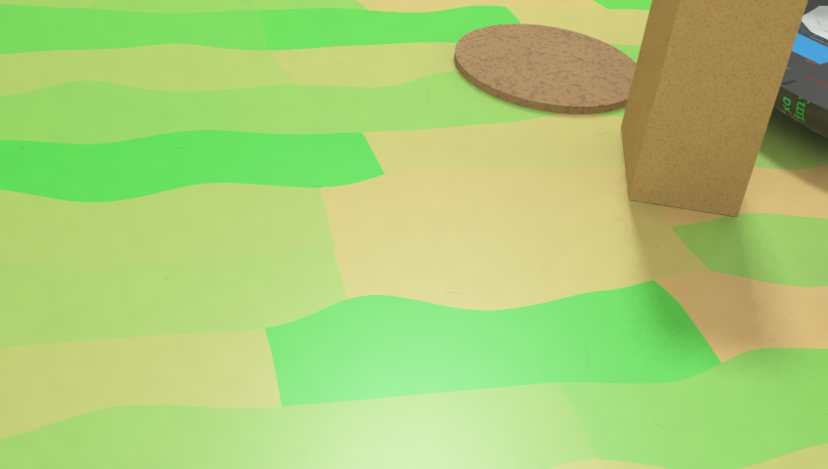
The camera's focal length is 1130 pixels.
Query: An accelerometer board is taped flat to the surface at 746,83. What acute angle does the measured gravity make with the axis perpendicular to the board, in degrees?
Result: 90
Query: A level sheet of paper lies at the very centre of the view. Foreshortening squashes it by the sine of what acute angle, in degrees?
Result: 33
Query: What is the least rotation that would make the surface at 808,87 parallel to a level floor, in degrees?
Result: 0
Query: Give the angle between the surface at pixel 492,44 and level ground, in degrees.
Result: 0
